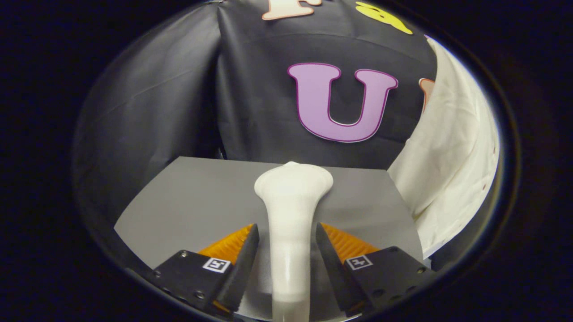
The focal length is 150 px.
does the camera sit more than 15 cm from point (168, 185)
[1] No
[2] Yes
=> 2
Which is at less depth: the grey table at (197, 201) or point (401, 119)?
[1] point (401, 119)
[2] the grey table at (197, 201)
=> 2
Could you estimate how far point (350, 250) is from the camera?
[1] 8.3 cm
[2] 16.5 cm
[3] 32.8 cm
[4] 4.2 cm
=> 1
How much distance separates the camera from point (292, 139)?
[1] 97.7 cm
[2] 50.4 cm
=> 2
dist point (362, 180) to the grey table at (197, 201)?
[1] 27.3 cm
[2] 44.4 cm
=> 1
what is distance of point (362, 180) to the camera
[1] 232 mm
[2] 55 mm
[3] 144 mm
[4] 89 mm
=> 1
